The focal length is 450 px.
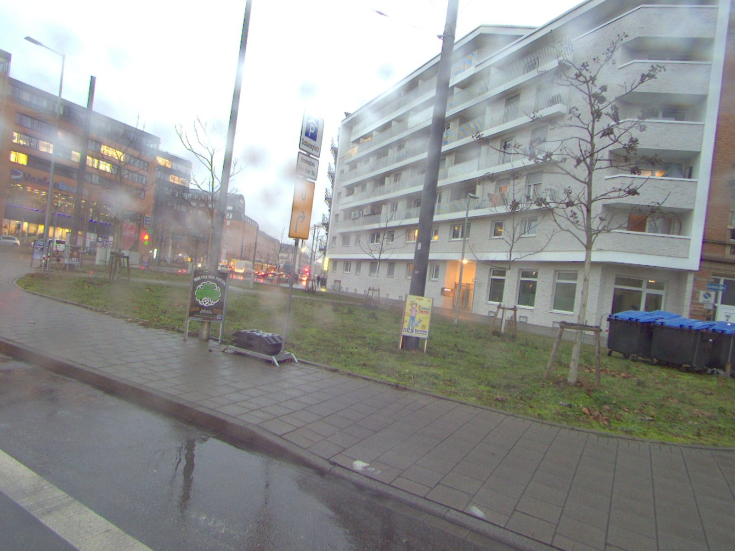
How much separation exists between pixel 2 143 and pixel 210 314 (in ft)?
296

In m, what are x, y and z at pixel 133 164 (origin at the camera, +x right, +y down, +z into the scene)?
(-8.43, -3.86, 15.99)

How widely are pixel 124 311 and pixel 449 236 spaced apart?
29164 millimetres

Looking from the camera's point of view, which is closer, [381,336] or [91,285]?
[381,336]

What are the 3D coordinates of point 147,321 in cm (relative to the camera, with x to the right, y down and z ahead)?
(-463, 93, 928)

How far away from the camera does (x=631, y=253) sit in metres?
23.8

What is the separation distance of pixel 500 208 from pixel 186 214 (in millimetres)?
27996

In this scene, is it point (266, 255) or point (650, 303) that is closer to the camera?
point (266, 255)

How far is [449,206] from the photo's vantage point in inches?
1414

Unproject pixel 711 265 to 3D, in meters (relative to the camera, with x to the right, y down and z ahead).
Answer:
(17.18, -0.47, 23.70)

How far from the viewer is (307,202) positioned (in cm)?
721

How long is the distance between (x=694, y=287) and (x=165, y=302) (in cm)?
2474

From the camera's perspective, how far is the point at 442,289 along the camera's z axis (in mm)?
37393

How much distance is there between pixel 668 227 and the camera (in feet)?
85.0

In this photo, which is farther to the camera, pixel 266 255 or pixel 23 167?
pixel 23 167

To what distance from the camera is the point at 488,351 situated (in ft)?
37.0

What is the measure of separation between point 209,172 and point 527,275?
24631 millimetres

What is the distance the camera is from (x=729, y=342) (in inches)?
518

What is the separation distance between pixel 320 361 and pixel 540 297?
77.0ft

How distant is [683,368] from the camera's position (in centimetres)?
1305

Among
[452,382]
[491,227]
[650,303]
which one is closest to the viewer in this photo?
[452,382]

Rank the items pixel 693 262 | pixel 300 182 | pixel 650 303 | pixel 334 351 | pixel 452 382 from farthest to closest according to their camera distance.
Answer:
pixel 650 303, pixel 693 262, pixel 334 351, pixel 452 382, pixel 300 182

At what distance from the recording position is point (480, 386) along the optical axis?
754 centimetres
